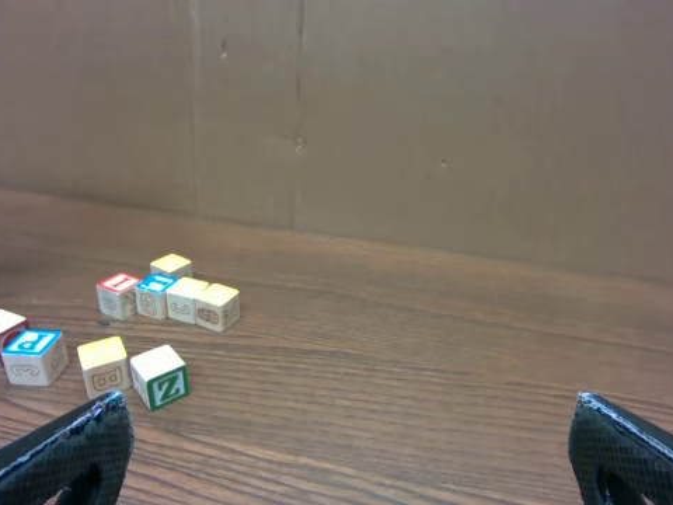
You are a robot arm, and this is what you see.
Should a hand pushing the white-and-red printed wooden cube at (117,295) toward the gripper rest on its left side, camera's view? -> Yes
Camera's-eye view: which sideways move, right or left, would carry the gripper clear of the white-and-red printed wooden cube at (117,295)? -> Right
